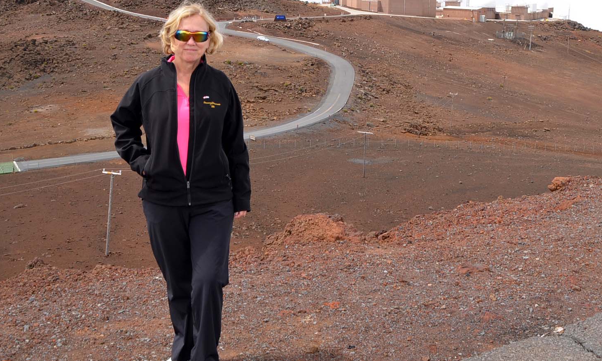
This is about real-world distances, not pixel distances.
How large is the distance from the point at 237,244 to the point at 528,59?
1573 inches

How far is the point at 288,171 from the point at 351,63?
19386mm

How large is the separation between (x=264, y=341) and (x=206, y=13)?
7.48 ft

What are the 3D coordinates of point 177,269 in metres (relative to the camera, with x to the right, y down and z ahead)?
(-0.75, 0.54, 4.15)

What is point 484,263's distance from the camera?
635cm

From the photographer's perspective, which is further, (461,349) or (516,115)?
(516,115)

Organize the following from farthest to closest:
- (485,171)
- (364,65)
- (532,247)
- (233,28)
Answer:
(233,28) > (364,65) > (485,171) > (532,247)

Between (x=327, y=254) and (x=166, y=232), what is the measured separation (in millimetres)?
3814

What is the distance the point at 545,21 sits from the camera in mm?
66972

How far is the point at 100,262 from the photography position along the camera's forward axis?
13.3 m

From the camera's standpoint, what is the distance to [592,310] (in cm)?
487

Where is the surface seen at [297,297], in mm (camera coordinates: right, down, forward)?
(-29, 999, 5843)

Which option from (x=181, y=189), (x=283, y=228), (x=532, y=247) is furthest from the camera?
(x=283, y=228)

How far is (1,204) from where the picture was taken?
16585mm

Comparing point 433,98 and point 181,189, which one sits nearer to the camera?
point 181,189

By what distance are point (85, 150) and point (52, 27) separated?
27453mm

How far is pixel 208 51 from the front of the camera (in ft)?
13.7

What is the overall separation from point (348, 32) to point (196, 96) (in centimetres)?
4425

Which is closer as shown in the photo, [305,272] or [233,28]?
[305,272]

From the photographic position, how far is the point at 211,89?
13.2ft

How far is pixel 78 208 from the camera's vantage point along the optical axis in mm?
16542

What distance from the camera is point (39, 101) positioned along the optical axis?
2994 centimetres

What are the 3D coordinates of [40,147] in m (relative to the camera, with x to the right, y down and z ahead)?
(-8.64, -1.12, 22.71)
